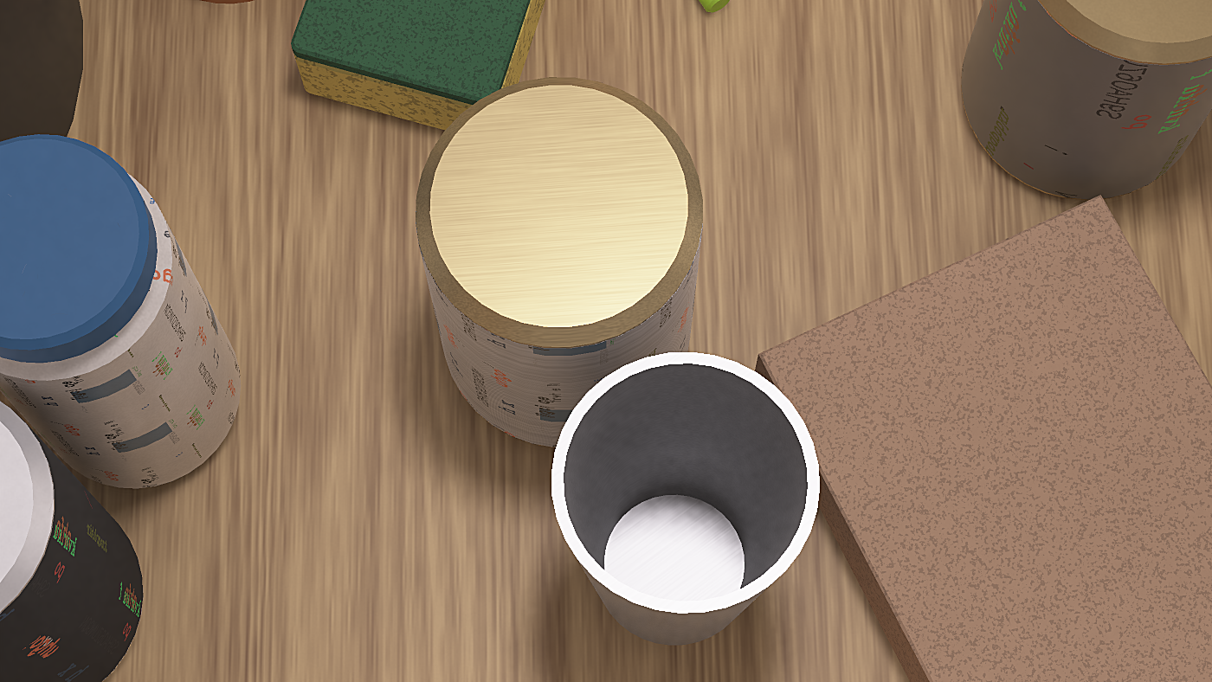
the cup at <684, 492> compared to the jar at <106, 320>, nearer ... the jar
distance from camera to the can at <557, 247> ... 59 cm
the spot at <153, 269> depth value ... 57 cm
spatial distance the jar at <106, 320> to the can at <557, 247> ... 11 cm
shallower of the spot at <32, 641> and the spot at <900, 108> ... the spot at <32, 641>
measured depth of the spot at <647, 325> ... 60 cm
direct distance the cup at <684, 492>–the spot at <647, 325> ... 10 cm
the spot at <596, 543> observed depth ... 66 cm
